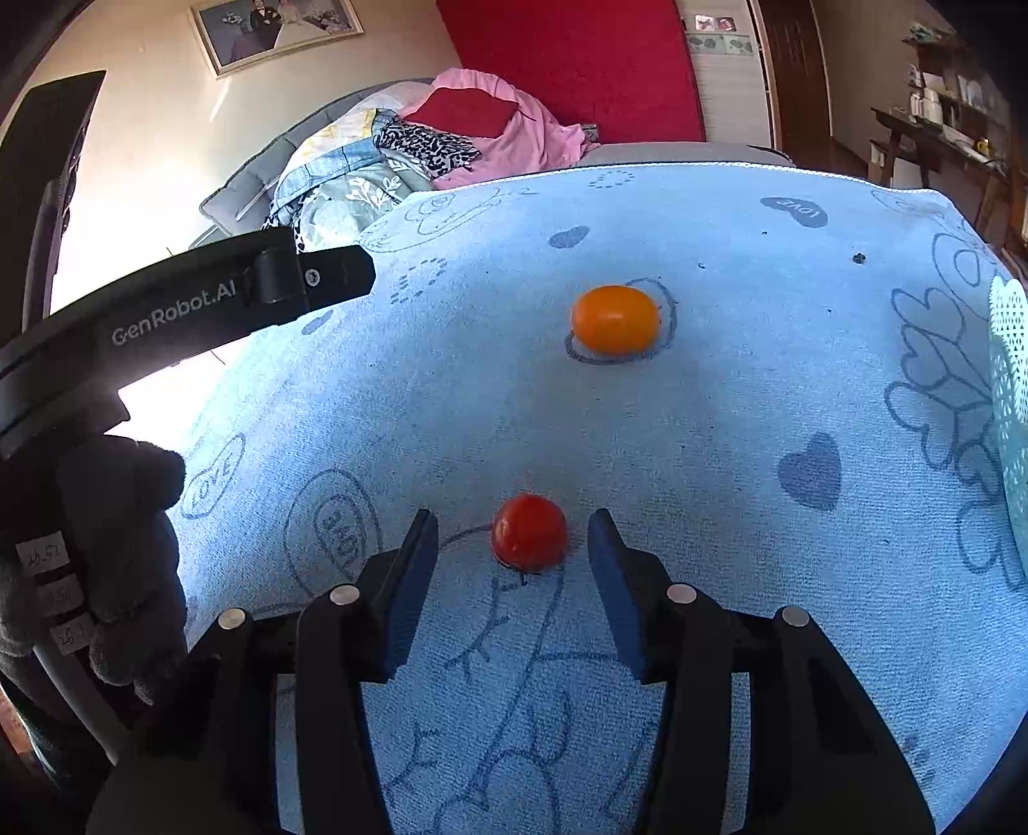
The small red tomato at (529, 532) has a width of three centimetres.
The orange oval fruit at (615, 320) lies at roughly eighteen centimetres from the camera.
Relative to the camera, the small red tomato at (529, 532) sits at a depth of thirteen centimetres.
